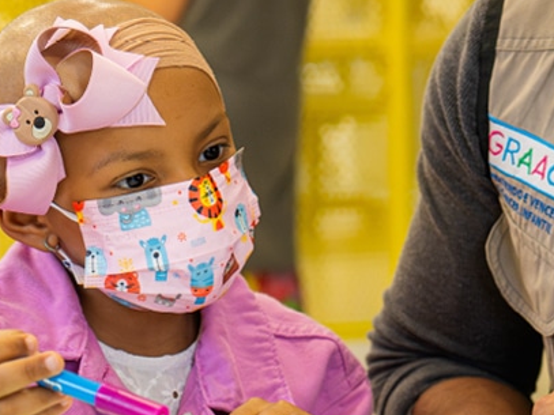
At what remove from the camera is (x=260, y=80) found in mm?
3996

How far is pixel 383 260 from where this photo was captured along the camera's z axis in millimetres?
4475

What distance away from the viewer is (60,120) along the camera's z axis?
142cm

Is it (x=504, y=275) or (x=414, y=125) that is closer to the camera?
(x=504, y=275)

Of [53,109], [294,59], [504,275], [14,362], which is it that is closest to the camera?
[14,362]

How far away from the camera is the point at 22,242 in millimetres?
1514

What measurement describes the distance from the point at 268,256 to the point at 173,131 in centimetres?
275

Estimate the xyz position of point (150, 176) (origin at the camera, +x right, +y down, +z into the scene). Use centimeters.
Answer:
(-12, -3, 146)

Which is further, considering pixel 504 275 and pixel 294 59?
pixel 294 59

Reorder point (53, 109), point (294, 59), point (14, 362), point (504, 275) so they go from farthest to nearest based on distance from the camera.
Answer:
point (294, 59) → point (504, 275) → point (53, 109) → point (14, 362)

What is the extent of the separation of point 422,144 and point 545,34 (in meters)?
0.20

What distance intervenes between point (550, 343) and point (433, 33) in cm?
286

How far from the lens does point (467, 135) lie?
5.48ft

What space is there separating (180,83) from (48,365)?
0.43 meters

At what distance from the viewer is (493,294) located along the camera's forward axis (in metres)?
1.72

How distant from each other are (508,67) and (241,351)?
16.4 inches

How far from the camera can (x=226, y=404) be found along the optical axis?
4.98ft

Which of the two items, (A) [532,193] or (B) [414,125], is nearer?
(A) [532,193]

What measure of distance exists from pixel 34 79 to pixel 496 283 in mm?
580

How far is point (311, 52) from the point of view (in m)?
4.34

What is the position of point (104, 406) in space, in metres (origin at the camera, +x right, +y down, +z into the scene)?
(-0.13, 0.15, 1.15)

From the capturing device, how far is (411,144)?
4455mm

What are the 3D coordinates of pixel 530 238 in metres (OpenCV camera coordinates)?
(0.27, 0.03, 1.62)
